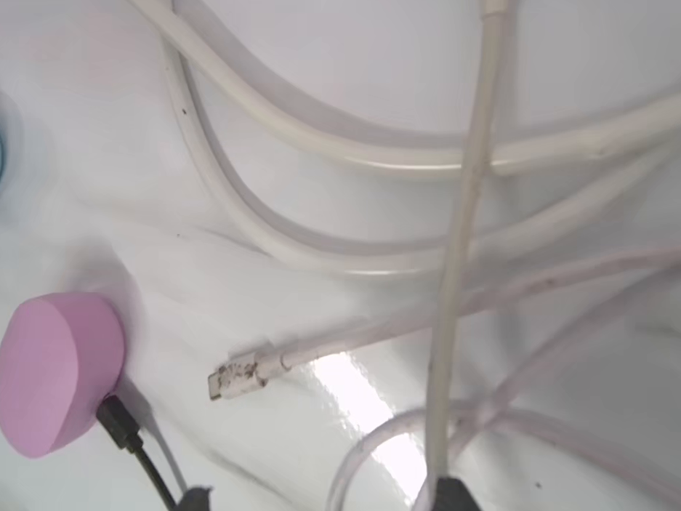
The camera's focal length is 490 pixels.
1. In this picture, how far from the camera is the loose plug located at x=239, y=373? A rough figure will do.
153 millimetres, roughly.
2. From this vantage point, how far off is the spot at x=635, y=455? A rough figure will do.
Looks like 114 millimetres.
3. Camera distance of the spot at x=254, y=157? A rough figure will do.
148 millimetres or so.
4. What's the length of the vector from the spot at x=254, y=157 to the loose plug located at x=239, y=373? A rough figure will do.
About 64 millimetres apart.
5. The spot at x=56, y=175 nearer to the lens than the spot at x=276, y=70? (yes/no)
no
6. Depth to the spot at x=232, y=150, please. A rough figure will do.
That's 150 millimetres.
